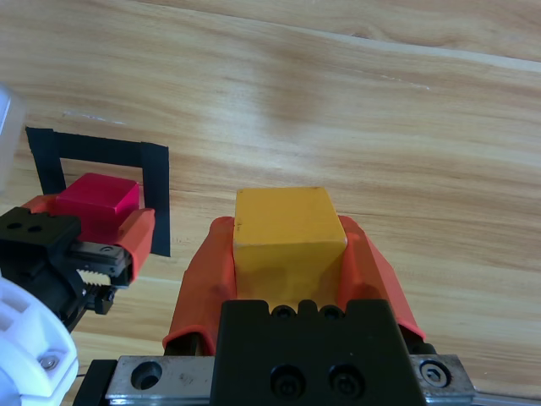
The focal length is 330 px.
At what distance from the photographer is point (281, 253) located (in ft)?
0.382

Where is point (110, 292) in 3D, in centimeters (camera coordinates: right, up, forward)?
(-9.7, -5.0, 19.9)

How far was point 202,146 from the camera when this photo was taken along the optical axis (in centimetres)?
23.7

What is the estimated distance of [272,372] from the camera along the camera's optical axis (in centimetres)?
6.6

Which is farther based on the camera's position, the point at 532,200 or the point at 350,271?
the point at 532,200

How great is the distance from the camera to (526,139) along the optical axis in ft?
0.737

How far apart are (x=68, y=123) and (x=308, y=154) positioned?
0.172 meters

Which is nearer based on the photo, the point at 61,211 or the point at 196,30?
the point at 196,30

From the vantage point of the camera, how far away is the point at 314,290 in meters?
0.127

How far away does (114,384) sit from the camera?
0.075 m

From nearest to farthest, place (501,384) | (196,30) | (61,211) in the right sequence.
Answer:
(196,30) → (61,211) → (501,384)

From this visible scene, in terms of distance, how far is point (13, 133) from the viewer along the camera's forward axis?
0.236 metres

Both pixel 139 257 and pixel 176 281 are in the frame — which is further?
pixel 176 281

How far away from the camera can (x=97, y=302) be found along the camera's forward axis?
0.633 feet

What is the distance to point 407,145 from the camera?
0.757 feet

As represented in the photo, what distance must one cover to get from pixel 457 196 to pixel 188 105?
208 millimetres

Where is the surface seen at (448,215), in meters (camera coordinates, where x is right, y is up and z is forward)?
(0.140, -0.004, 0.258)

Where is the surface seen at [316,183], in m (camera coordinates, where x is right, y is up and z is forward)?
(0.035, 0.019, 0.248)

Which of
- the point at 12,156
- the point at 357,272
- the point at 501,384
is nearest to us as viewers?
the point at 357,272

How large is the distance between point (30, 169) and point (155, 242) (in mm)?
109

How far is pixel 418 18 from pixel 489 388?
1.311 ft

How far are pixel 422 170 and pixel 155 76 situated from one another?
0.641 feet
